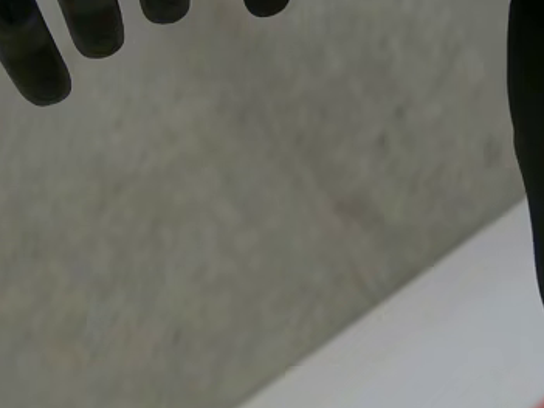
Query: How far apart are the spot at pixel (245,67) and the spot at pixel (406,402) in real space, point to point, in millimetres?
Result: Approximately 402 mm.
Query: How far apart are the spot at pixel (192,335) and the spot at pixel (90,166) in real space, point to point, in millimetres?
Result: Approximately 204 mm.
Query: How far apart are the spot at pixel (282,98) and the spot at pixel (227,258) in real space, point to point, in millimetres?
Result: Approximately 184 mm.
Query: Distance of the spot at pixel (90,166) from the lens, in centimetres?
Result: Around 63.0 cm.
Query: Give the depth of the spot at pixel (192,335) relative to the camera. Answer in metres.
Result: I'd estimate 0.634 m.
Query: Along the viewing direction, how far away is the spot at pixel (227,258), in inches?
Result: Depth: 25.5 in.
